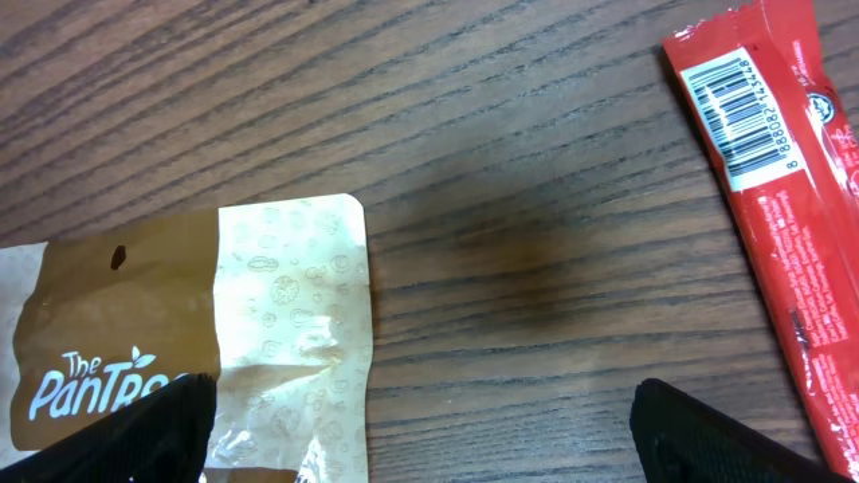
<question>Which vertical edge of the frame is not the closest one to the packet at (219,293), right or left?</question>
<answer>right</answer>
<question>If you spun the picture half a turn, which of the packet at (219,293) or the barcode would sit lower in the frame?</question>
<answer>the barcode</answer>
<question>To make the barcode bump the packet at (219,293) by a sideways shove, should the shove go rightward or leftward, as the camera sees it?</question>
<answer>leftward</answer>
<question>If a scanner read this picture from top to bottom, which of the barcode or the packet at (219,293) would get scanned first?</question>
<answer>the barcode</answer>
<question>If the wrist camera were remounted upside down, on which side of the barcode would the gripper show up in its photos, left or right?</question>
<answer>right</answer>
